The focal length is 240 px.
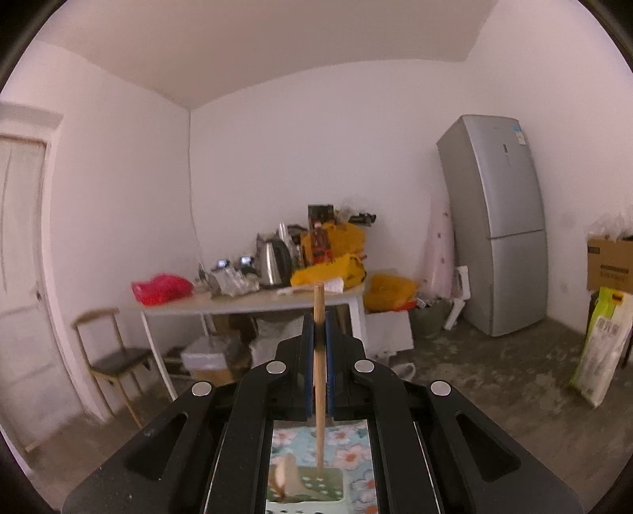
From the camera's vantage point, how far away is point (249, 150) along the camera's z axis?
2.135 meters

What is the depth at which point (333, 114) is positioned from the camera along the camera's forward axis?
201.2cm

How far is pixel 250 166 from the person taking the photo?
2.141 m

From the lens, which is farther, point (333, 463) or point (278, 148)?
point (278, 148)

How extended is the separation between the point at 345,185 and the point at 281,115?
989 mm

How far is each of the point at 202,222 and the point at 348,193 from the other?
1481 millimetres

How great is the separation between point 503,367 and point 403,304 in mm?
904

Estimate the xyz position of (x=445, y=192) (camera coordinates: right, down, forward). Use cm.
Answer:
(108.6, -60.4, 191.9)

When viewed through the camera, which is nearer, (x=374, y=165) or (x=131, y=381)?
(x=131, y=381)

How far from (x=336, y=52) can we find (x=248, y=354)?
2645 mm

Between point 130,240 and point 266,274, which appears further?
point 130,240

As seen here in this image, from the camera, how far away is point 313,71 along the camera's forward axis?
1996 millimetres

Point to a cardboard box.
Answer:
[609, 265]

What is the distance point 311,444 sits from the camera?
15.34 inches

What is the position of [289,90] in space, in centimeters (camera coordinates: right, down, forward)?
(-35.1, -175.4, 204.5)

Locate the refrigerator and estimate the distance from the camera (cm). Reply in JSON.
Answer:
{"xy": [500, 221], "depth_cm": 135.3}

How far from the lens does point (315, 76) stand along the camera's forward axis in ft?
6.553

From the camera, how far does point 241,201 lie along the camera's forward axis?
7.109 feet

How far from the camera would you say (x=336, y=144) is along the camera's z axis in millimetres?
2028
